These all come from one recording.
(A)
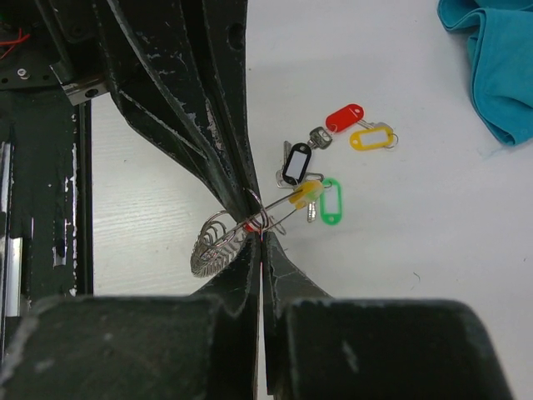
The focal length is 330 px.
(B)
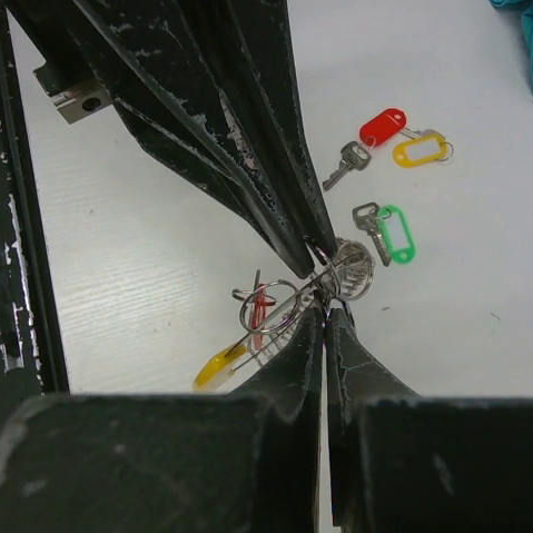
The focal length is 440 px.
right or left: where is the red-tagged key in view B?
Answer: right
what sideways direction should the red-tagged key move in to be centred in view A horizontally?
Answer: left
